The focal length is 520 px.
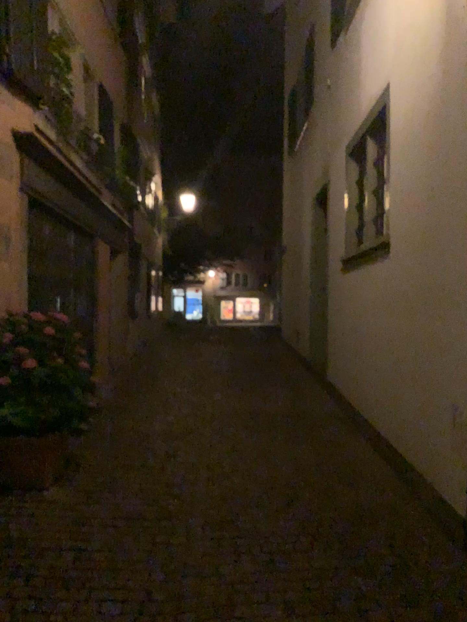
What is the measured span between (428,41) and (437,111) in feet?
1.70

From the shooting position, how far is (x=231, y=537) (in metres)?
3.14

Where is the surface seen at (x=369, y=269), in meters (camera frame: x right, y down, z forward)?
(1.30, -0.33, 4.98)

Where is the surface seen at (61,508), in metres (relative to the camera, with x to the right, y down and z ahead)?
(-1.14, 1.35, 3.47)

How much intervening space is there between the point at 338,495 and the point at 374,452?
0.93 meters

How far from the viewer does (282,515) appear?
3.40m

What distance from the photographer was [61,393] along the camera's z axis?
3926mm

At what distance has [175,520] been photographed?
132 inches

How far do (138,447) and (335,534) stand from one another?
2.20 m

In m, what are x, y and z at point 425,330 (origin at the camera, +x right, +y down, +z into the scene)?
(1.29, 0.17, 3.49)

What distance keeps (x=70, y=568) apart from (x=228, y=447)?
2156 mm

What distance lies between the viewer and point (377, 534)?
10.1ft

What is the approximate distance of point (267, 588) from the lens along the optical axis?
2.63m

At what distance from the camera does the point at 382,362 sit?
14.8ft

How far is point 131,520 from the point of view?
11.0 feet

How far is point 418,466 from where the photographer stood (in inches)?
143

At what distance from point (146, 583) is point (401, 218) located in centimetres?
302
